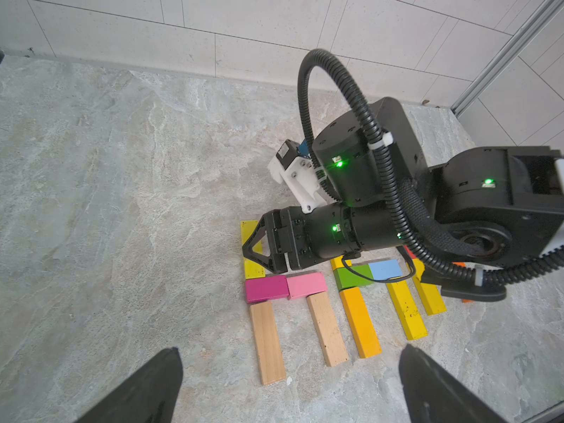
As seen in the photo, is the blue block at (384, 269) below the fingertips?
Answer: No.
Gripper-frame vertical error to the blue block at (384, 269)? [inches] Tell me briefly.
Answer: Shift 6.3in down.
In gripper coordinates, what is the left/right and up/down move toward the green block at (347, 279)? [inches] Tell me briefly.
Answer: Go 3.4in right and 6.2in down.
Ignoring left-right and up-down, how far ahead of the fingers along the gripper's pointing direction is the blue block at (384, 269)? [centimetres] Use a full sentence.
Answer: The approach depth from the fingertips to the blue block at (384, 269) is about 25.8cm.
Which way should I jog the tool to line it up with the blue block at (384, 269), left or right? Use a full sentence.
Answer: With respect to the fingers, the blue block at (384, 269) is located on the right.
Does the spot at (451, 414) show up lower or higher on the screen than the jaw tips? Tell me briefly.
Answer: In the camera image, the spot at (451, 414) appears lower than the jaw tips.
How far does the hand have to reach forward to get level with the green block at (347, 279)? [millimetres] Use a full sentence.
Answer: Counting only the direction the gripper points, the green block at (347, 279) is ahead of the jaw tips by 230mm.
